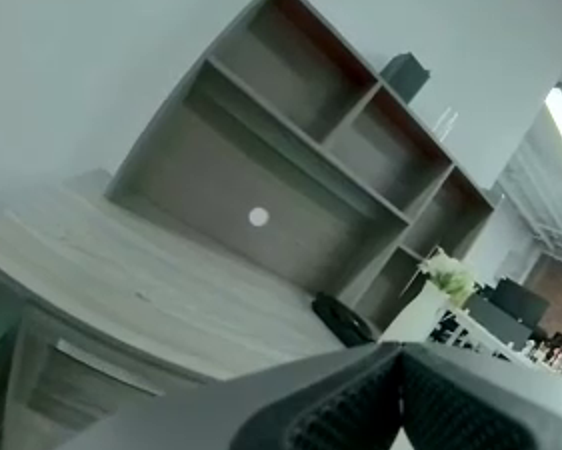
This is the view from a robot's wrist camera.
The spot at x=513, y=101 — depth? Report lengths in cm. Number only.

81.2

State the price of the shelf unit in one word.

Unknown

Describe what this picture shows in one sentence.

A tilted view from a gripper camera shows a wooden desk with a grey-brown shelf unit, a black object on the desktop, and a plant with pale flowers and green leaves to the right.

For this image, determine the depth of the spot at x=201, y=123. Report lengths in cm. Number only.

71.0

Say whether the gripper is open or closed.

It looks closed or nearly closed.

